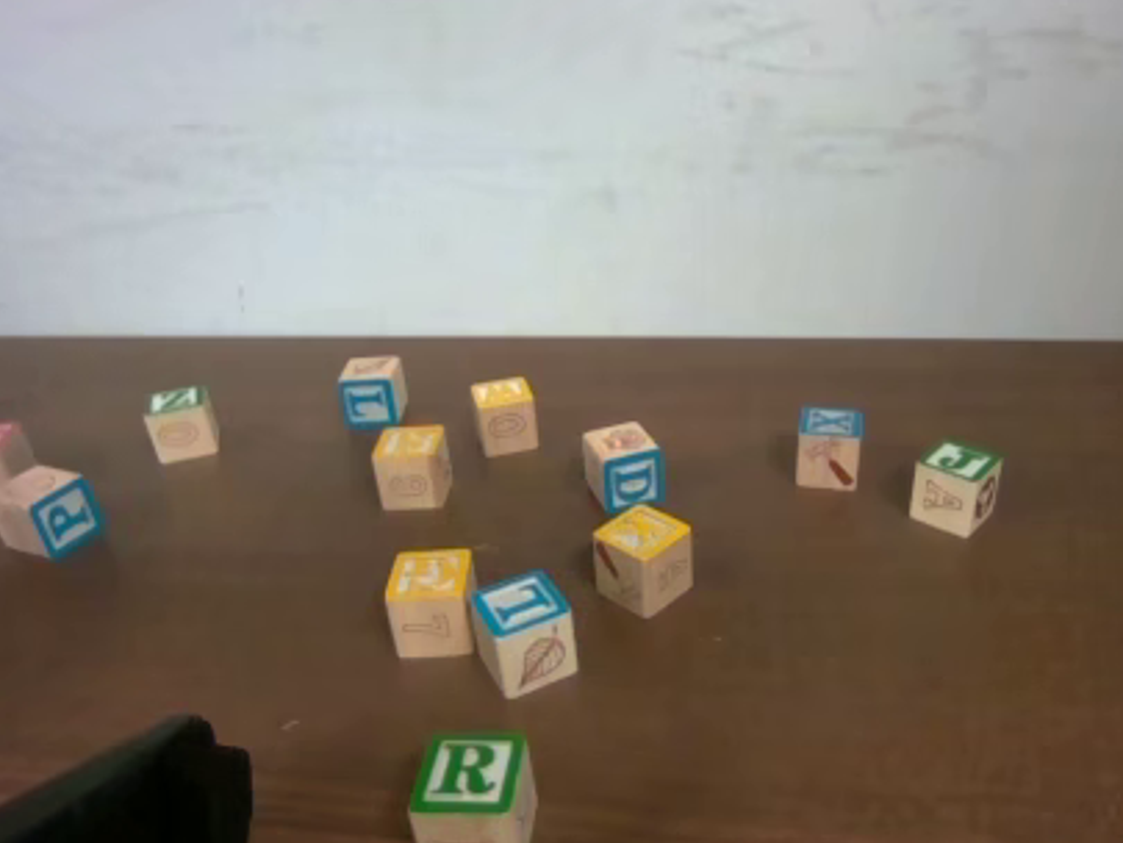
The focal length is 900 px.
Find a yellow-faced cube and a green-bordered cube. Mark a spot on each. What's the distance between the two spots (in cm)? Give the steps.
Yellow-faced cube: at (641, 544), depth: about 36.8 cm
Green-bordered cube: at (475, 777), depth: about 26.6 cm
Difference across the image: about 7.4 cm
Depth difference = 36.8 - 26.6 = 10.2 cm
Distance = sqrt(difference across the image^2 + depth difference^2) = sqrt(7.4^2 + 10.2^2) = 12.6 cm
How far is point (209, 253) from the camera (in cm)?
62.4
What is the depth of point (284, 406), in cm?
55.5
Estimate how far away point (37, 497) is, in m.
0.412
